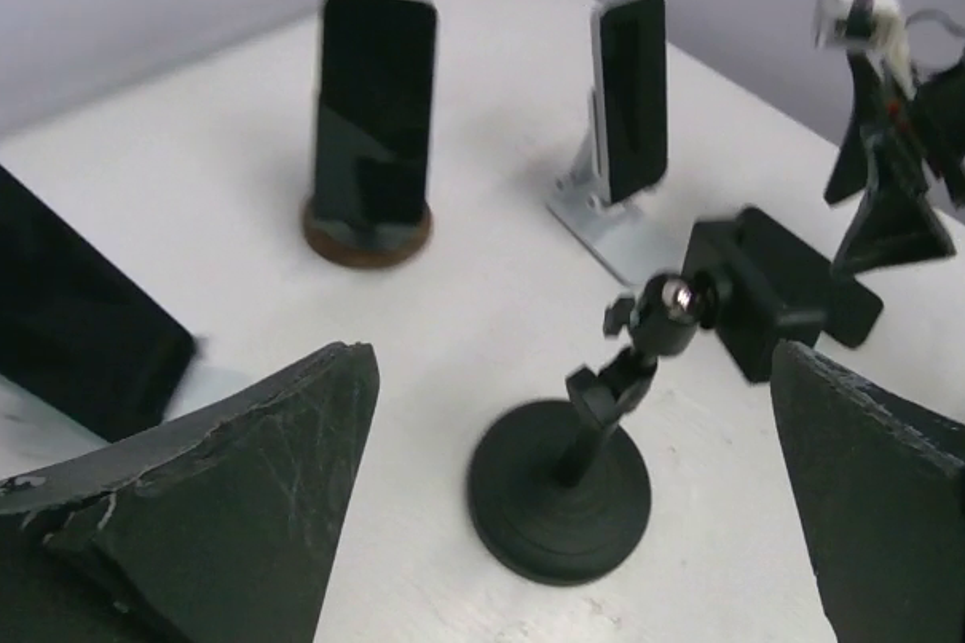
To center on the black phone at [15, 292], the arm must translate left.
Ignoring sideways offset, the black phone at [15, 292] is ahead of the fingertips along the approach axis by 9 centimeters.
